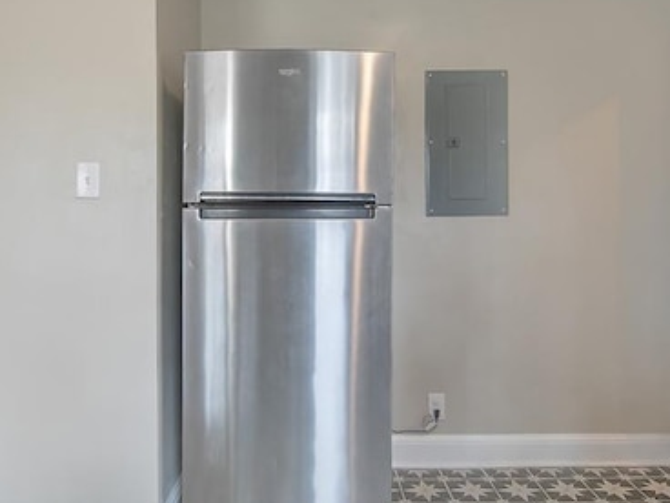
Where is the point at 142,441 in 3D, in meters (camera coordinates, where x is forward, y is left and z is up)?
(2.04, 0.61, -0.60)

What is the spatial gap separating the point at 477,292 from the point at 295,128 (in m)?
1.27

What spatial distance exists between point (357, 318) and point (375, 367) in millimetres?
164

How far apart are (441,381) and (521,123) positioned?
1182 millimetres

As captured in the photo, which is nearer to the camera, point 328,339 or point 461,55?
point 328,339

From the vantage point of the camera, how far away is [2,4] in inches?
79.2

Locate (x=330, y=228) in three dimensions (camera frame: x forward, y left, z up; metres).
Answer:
(1.97, 0.02, 0.07)

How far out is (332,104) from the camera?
197 centimetres

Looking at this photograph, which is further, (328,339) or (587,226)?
(587,226)

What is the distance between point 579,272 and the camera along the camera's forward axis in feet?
9.35

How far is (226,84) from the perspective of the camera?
6.47ft

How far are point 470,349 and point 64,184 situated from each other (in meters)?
1.78

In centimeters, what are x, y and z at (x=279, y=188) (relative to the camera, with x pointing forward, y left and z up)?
(197, 17, 19)

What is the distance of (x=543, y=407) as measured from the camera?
286cm

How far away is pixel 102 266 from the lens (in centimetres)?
203

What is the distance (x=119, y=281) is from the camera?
2.03 m

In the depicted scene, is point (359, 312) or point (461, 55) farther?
point (461, 55)

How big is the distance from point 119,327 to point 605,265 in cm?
204

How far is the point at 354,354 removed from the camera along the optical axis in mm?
1994

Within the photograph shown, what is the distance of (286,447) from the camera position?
1987 mm

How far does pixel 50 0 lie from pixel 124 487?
1.56 m
